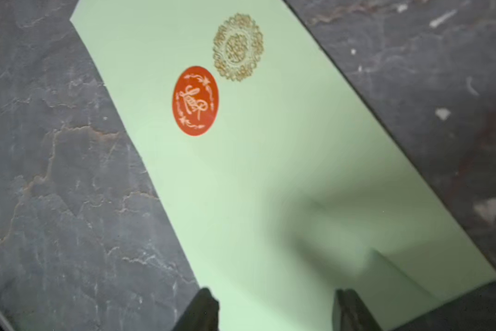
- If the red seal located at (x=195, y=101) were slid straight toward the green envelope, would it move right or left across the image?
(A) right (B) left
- (A) right
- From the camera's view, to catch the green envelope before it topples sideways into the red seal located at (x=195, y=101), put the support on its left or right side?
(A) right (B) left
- (B) left
